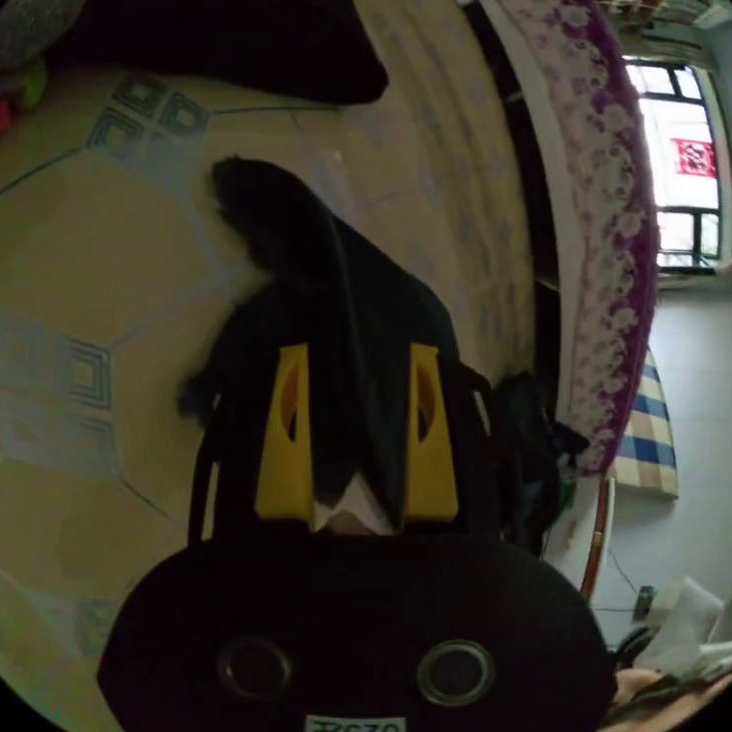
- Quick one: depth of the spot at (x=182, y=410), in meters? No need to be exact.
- The depth is 0.17 meters.
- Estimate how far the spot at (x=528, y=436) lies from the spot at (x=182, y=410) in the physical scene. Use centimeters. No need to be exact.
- Best guess: 106 centimeters.
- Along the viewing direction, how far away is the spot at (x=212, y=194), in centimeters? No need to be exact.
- 17 centimeters or so.
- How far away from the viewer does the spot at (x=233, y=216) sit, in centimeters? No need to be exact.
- It's 19 centimeters away.
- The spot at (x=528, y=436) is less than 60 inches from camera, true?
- yes
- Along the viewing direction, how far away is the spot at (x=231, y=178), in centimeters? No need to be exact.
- About 18 centimeters.
